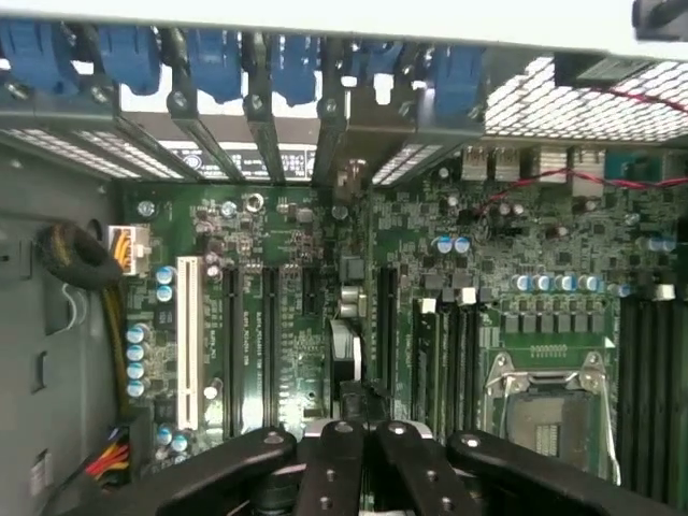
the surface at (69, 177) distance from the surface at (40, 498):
5.0 inches
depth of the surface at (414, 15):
3.0 inches
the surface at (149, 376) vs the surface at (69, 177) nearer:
the surface at (69, 177)
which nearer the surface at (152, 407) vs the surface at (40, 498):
the surface at (40, 498)
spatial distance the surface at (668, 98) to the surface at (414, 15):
3.9 inches
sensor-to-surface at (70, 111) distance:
4.4 inches
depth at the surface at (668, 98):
5.0 inches
